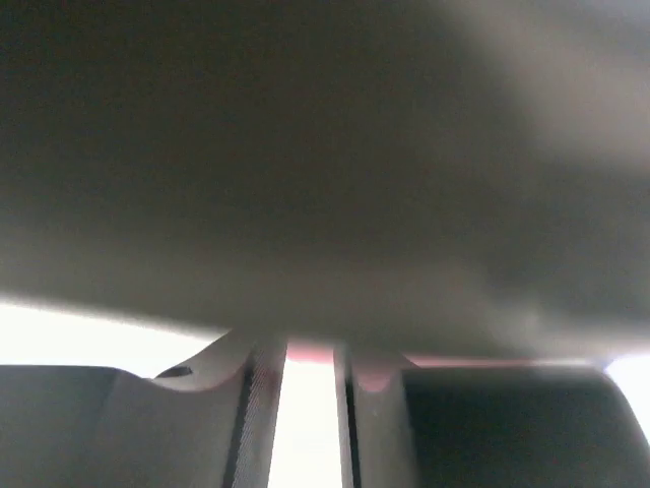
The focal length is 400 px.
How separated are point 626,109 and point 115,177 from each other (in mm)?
238

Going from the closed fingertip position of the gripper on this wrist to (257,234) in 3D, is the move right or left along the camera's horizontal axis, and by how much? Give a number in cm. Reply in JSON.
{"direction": "left", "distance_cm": 2.3}

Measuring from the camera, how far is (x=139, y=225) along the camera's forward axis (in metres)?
0.16

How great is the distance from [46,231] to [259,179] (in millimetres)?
82

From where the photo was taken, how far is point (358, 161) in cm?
16.9

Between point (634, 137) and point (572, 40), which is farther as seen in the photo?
point (634, 137)

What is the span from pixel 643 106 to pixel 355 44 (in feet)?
0.52

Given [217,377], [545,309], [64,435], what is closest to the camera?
[64,435]

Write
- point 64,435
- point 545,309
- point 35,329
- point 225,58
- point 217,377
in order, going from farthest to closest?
point 545,309, point 35,329, point 225,58, point 217,377, point 64,435

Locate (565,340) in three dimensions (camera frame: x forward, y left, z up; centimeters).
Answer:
(25.6, -15.6, -6.0)

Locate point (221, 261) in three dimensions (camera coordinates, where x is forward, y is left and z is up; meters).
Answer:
(0.170, 0.044, -0.006)

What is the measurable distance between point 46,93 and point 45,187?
3.3 cm

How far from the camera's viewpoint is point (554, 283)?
0.23 metres

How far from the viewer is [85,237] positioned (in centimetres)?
15.2

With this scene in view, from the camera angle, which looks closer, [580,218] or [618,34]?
[618,34]

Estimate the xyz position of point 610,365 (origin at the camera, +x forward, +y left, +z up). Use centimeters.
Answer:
(27.9, -20.3, -8.3)

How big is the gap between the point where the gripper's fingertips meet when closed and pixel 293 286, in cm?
3.6

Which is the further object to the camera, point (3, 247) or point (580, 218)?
point (580, 218)

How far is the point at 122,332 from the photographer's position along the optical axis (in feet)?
0.56

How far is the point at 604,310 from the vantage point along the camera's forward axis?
25.7 centimetres

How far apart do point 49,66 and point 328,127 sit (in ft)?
0.32

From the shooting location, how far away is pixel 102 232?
0.502 ft

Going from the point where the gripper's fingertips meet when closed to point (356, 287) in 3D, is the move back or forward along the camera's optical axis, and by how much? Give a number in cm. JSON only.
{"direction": "forward", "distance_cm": 4.5}

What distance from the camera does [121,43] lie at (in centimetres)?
13.0

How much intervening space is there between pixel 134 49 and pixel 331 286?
0.12 m

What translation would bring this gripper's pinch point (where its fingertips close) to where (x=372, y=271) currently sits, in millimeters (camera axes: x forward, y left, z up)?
(44, -29, 5)

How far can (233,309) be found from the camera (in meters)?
0.18
